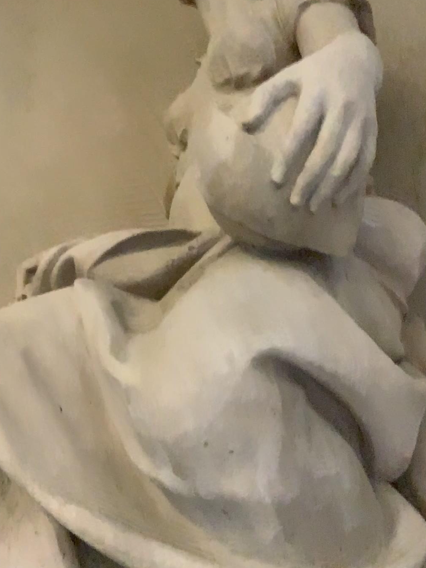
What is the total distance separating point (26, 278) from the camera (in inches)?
83.6

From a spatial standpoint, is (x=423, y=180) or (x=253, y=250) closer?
(x=253, y=250)

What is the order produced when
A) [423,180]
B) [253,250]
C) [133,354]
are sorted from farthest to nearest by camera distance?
[423,180]
[253,250]
[133,354]

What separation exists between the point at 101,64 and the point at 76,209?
0.87 meters

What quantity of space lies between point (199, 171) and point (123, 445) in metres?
0.56

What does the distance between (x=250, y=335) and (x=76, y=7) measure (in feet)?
10.2

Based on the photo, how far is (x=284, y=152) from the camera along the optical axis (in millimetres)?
1207

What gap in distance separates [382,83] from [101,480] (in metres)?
1.92

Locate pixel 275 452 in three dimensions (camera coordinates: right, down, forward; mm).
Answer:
(103, 277, 1107)

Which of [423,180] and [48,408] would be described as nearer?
[48,408]

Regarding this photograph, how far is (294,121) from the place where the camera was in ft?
4.00

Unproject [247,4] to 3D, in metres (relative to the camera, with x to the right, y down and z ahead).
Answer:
(0.11, -0.93, 2.30)

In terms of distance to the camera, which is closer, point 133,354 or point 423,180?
point 133,354

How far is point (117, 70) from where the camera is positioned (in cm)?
345

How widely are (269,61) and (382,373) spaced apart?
1.18 metres

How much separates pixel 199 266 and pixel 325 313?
11.9 inches

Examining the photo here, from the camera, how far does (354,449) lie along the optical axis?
1.34 meters

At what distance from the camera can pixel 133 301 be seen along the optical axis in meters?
1.53

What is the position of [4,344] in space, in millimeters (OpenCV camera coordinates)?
(-421, 123, 1355)

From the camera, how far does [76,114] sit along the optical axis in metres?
3.36

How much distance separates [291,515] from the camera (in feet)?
3.68

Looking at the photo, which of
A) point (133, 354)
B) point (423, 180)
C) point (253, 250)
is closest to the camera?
point (133, 354)

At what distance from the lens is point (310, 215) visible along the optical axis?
1.28 metres
